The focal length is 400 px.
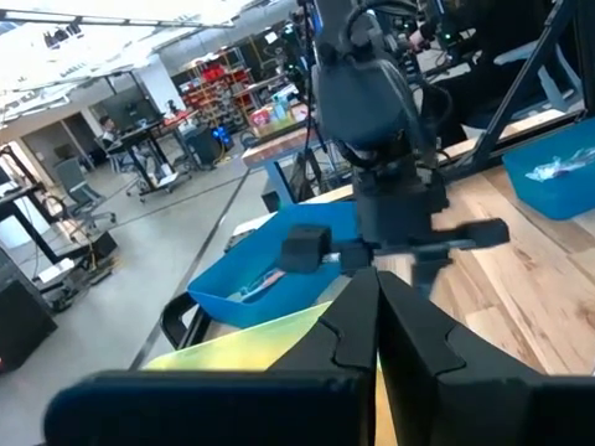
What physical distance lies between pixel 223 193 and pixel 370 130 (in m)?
4.62

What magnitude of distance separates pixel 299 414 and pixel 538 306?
17.07 inches

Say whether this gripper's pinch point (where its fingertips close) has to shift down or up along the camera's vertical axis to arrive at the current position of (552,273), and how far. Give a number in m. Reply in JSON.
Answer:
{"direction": "down", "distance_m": 0.036}

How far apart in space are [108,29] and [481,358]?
5816mm

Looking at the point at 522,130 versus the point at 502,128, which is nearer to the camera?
the point at 502,128

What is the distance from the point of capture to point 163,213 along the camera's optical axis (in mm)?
5098

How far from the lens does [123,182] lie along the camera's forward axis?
18.918 feet

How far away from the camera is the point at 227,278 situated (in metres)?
0.68

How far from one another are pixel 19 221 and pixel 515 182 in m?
4.38

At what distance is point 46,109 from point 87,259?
216.0 centimetres

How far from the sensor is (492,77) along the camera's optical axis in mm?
1778

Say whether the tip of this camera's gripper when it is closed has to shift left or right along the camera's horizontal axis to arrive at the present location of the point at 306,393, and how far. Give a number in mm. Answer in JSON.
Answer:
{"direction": "left", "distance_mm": 21}

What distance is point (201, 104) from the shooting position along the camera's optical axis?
5488 mm

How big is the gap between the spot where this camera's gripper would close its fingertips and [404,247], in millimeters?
228

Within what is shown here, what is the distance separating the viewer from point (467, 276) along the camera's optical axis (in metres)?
0.47

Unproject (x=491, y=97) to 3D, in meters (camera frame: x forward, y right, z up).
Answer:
(1.829, 0.927, 0.602)

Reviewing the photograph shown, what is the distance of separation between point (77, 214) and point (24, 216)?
1324mm

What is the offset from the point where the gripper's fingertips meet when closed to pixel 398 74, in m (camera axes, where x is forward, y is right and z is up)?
(0.160, 0.047, 0.121)

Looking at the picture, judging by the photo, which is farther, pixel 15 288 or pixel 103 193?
pixel 103 193

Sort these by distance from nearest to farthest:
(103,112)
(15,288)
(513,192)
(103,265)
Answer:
(513,192) < (15,288) < (103,265) < (103,112)

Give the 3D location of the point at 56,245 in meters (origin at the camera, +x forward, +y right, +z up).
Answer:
(4.449, -2.501, -0.242)

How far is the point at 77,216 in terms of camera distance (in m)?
5.20

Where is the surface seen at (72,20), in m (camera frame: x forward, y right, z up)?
(4.665, -2.449, 2.223)

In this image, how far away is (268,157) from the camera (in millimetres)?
1792

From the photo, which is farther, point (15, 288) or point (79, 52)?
point (79, 52)

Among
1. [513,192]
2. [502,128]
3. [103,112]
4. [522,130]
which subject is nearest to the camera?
[513,192]

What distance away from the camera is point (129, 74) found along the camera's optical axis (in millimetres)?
5244
